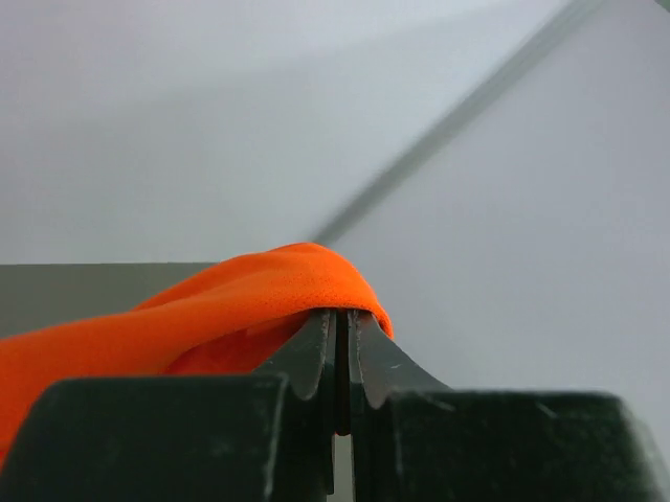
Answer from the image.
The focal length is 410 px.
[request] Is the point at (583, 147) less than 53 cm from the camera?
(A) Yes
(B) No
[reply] (B) No
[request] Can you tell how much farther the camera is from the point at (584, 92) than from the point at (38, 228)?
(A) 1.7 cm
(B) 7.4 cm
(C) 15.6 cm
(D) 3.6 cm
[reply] (C) 15.6 cm
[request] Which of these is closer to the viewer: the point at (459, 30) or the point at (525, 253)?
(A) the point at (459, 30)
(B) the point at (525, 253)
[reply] (A) the point at (459, 30)
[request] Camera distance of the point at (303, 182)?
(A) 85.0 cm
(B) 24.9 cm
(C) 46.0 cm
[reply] (A) 85.0 cm
